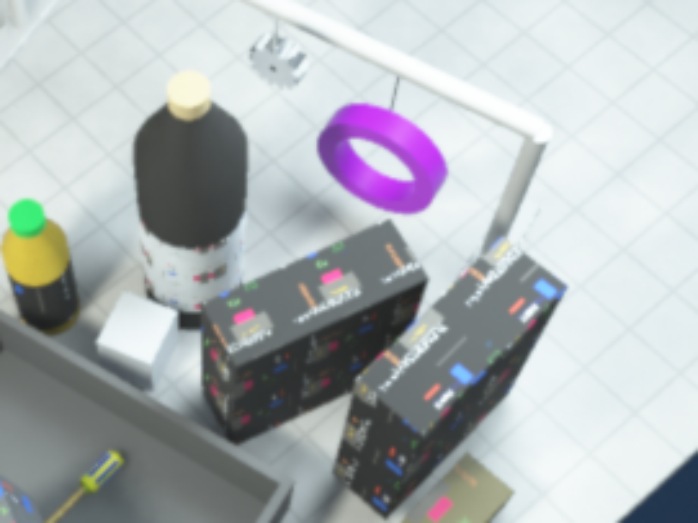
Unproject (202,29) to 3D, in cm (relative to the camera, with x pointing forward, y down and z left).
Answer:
(133.7, -23.3, 14.7)

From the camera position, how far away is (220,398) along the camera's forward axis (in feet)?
3.560

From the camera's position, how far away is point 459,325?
97.7 cm

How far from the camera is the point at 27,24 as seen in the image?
51.41 inches

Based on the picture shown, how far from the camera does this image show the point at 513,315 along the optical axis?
984 mm

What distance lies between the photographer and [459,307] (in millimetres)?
983

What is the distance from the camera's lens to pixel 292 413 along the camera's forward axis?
113.5cm

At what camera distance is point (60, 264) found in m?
1.069

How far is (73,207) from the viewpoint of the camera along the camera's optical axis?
1.230 m
